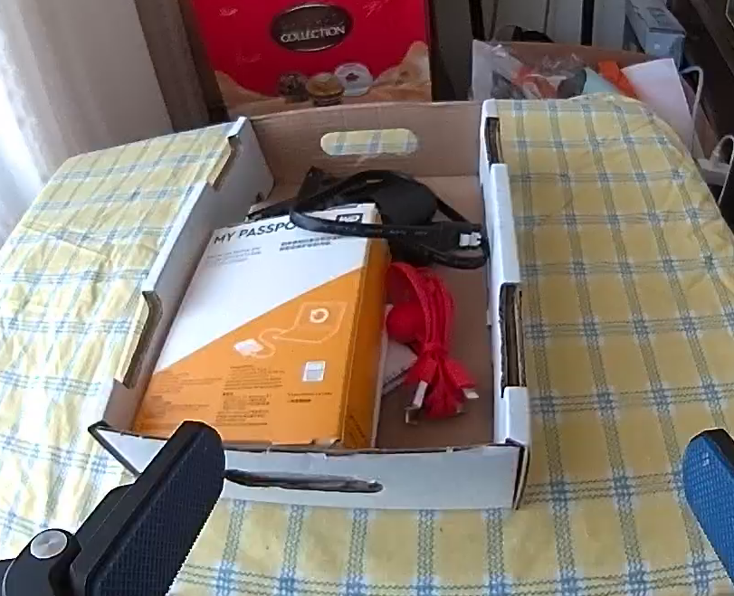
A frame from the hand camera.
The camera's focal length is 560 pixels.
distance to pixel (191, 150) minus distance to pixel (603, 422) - 23.3 cm.
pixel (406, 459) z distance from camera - 19.3 cm.
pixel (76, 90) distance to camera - 57.3 cm.
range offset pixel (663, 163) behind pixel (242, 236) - 6.3 cm.
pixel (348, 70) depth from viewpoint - 76.8 cm.
